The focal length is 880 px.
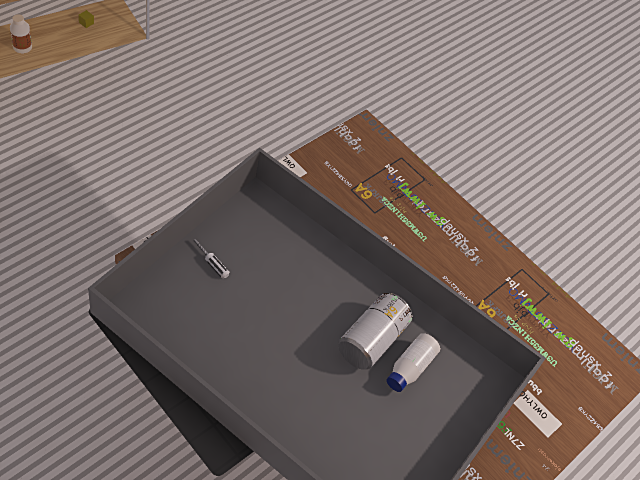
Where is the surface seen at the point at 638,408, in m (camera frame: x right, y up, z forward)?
(0.794, -0.420, 2.187)

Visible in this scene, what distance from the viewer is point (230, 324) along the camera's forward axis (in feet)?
4.64

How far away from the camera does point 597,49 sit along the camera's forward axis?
2.95m

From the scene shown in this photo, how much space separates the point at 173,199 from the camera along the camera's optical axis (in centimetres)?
231.7

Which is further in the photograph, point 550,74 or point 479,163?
point 550,74

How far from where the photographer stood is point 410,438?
4.438ft

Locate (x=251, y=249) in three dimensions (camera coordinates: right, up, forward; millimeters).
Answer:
(-117, -16, 1502)

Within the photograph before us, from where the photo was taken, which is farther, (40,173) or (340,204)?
(40,173)

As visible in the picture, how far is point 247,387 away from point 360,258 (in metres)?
0.32

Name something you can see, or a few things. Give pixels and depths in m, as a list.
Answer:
- screwdriver [214,262]: 1.456 m

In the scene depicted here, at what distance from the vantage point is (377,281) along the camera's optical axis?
150.7 centimetres

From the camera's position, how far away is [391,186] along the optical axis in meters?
1.64

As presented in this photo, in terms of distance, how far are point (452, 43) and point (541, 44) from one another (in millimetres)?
314

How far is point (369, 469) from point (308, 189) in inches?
19.02

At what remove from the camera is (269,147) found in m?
2.47

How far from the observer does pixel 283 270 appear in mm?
1489

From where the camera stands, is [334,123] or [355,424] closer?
[355,424]

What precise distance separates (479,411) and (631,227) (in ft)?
4.37
